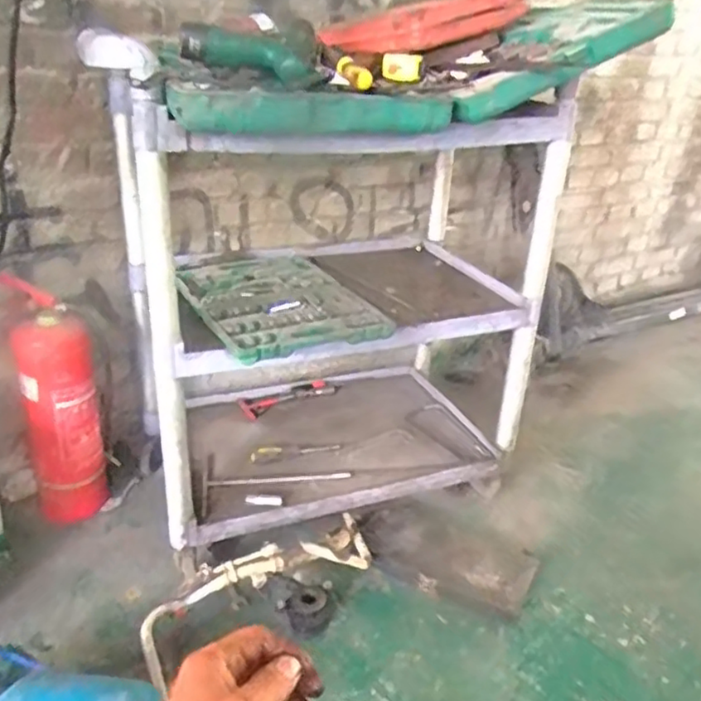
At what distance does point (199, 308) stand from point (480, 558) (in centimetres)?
66.2

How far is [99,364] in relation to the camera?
4.209ft

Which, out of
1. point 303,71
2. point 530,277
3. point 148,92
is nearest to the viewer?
point 148,92

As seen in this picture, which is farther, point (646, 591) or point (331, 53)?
point (646, 591)

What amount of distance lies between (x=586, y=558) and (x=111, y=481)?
0.95 meters

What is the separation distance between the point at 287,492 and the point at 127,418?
49.3 centimetres

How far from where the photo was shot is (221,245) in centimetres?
142.9

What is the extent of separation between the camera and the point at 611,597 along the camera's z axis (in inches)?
46.55

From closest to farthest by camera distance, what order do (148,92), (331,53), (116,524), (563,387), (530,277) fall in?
(148,92) < (331,53) < (530,277) < (116,524) < (563,387)

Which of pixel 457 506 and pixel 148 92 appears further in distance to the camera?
pixel 457 506

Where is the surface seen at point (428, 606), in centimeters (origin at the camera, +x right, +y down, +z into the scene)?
(13.5, 44.0, 114.1)

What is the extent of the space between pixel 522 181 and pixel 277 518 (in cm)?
110.8

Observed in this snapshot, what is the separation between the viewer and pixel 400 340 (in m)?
1.11

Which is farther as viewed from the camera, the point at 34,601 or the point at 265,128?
the point at 34,601

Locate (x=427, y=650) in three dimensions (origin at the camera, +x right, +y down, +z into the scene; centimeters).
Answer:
(12.4, 48.2, 106.3)

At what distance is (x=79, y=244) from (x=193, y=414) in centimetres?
41.5

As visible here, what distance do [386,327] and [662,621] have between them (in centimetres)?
70.5

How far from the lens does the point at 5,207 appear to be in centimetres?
116.2

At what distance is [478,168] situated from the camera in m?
1.68

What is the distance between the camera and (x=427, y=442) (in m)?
1.37

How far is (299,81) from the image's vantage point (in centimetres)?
90.4

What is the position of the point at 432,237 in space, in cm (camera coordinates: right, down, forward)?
(18.2, -24.9, 146.1)

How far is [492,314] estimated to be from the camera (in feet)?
3.78
